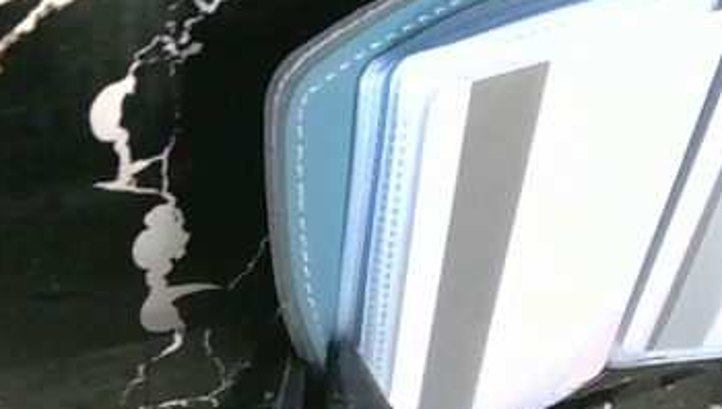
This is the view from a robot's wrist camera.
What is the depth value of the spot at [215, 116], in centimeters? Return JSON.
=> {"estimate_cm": 12.1}
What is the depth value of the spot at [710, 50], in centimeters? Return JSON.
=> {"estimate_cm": 13.8}
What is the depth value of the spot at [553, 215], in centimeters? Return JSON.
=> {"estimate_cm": 14.3}
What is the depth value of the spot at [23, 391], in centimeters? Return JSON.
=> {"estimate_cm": 14.1}
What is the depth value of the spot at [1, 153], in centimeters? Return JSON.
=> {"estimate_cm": 10.9}
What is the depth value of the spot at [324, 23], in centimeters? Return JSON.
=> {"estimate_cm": 11.9}
